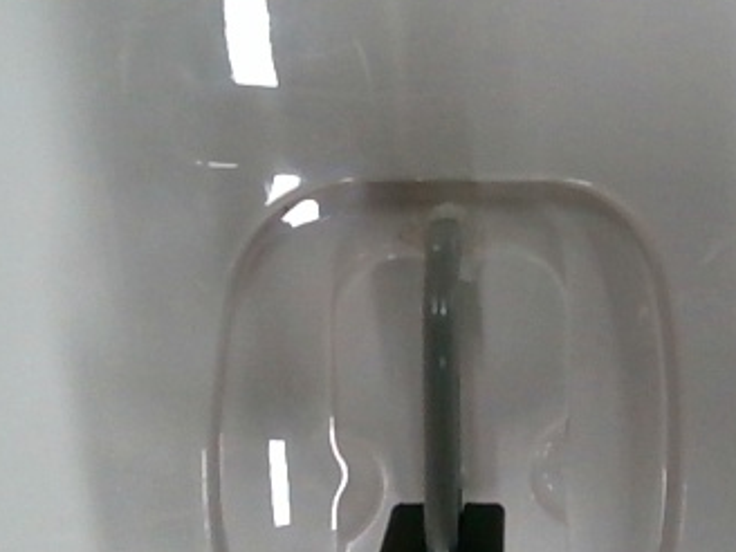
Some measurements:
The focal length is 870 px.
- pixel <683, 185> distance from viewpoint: 20 centimetres
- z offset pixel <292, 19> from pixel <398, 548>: 5 centimetres
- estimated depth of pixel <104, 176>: 20 centimetres
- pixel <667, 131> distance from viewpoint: 20 centimetres
